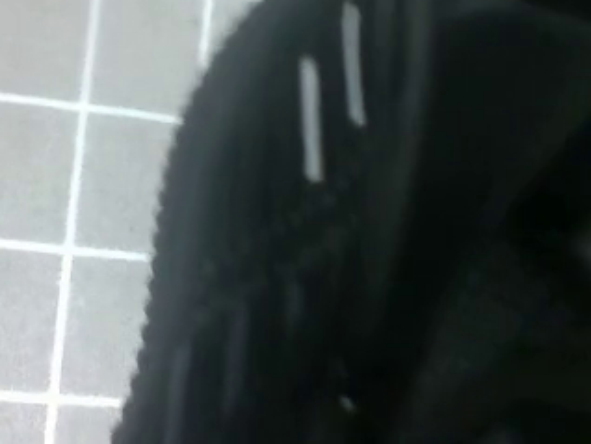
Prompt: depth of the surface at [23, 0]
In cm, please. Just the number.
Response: 37.1

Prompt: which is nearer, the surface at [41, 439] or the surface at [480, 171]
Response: surface at [480, 171]

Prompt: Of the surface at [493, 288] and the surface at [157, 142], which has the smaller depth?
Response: surface at [493, 288]

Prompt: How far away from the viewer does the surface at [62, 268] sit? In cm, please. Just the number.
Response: 36.4

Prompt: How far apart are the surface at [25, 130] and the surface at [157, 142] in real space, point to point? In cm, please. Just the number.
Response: 4.4

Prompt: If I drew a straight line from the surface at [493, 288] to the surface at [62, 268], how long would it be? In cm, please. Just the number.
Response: 25.2

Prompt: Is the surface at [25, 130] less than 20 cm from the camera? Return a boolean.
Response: False

